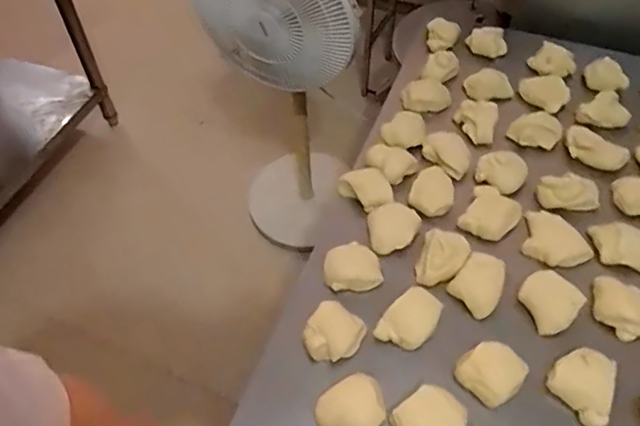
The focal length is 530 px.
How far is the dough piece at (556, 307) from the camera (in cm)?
58.2
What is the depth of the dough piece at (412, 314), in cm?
57.0
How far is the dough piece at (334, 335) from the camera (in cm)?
56.6
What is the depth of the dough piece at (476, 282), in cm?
60.2
